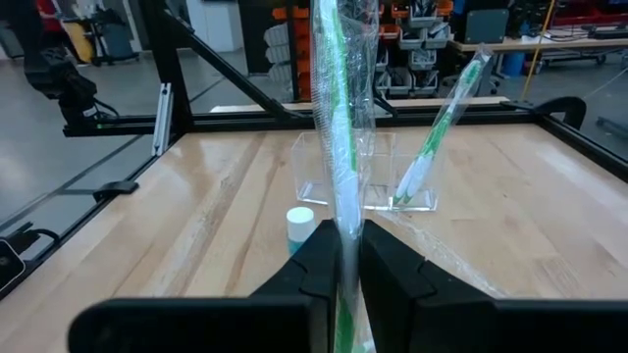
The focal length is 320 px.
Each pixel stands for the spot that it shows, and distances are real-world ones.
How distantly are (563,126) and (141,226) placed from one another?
70.3 centimetres

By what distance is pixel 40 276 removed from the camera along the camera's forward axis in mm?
330

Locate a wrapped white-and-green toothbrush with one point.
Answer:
[339,127]

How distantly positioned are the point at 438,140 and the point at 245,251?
0.255 meters

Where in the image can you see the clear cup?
(364,172)

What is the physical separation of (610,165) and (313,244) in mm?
568

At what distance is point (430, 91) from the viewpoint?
210.2 centimetres

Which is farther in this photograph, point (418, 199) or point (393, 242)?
point (418, 199)

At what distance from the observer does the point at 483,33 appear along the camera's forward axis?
1907 millimetres

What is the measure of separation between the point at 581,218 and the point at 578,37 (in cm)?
225.2

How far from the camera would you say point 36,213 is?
1836 mm

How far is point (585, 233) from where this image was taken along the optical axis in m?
0.341

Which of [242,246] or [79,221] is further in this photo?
[79,221]

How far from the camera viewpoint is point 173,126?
2.120 ft

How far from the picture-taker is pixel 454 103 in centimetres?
37.1

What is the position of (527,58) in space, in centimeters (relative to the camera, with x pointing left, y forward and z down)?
(-231.2, 343.3, -131.0)

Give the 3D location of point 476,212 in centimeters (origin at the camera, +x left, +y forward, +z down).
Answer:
(-19.6, 38.6, 4.1)

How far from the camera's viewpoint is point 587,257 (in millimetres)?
312

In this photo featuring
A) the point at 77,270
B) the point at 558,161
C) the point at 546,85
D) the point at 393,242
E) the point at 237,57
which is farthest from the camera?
the point at 237,57
